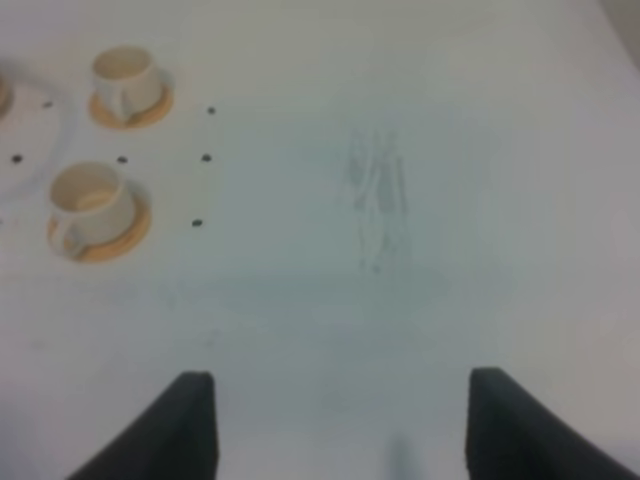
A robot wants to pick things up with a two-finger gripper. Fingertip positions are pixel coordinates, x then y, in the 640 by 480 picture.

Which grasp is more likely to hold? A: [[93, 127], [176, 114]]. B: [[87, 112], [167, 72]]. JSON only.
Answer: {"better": "B", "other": "slips"}

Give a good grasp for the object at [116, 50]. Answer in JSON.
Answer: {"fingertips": [[86, 102], [173, 82]]}

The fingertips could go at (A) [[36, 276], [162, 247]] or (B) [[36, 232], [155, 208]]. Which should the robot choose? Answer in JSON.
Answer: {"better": "B", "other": "slips"}

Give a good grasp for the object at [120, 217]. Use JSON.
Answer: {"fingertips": [[44, 235], [147, 197]]}

